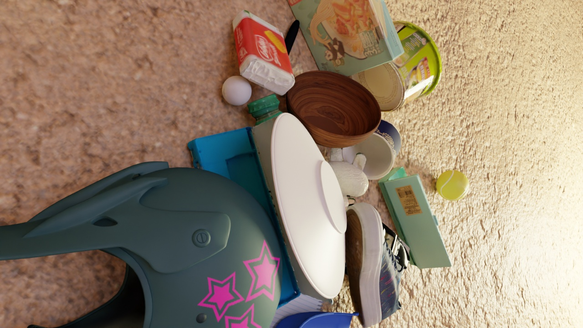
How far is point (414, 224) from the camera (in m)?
0.736
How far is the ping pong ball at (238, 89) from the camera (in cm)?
57.1
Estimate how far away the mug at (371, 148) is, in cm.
71.6
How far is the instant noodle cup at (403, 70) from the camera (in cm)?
72.6
